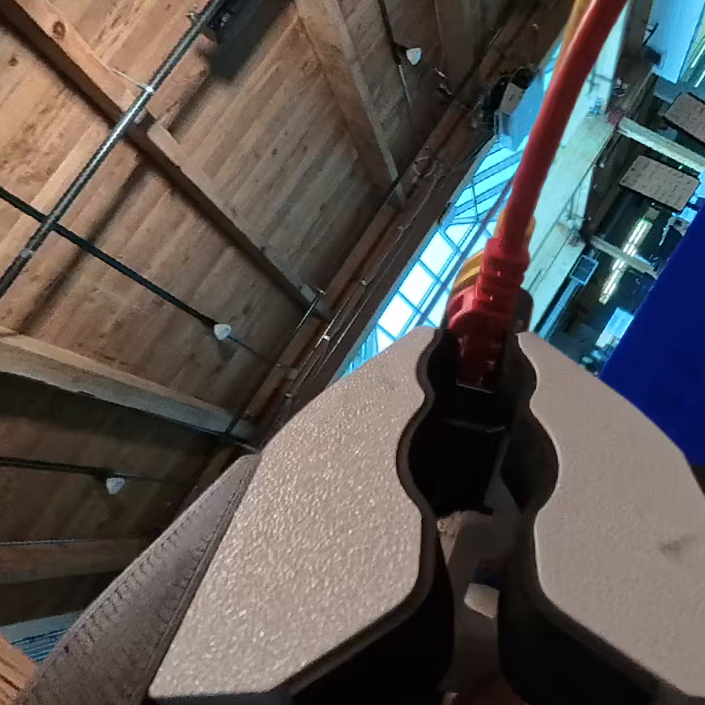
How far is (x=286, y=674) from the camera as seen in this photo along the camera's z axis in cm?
6.6

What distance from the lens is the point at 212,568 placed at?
8.0 cm

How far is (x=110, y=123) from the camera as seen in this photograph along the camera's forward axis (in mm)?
3510

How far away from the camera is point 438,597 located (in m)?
0.08

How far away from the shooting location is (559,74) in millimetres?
105
